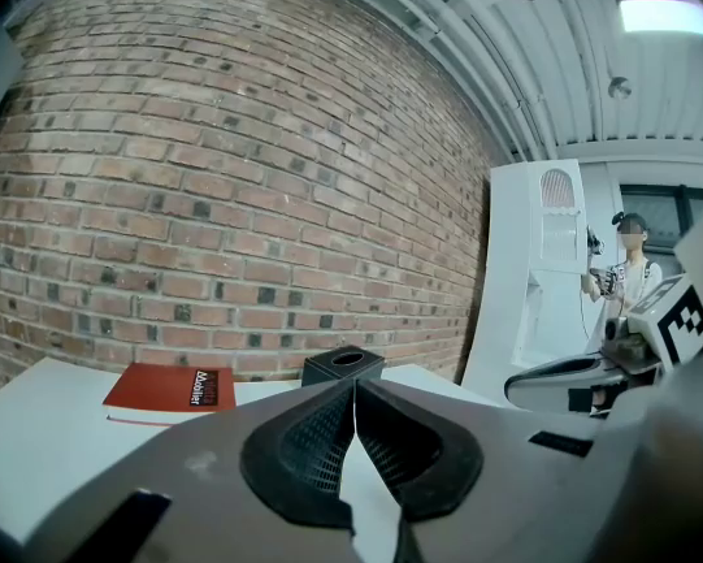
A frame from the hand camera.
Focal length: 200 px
Along the camera's viewing axis, the spot at (325, 207) is 517 mm out.
The depth of the spot at (507, 346) is 833 mm.
In this image, the depth of the spot at (204, 206) is roughly 355 mm.
From the viewpoint of this photo, the spot at (454, 234) is 890 mm away.
As the crow flies, the spot at (507, 346) to the spot at (225, 131) is 1388 mm.
From where the picture was taken, the spot at (519, 393) is about 126 mm away.
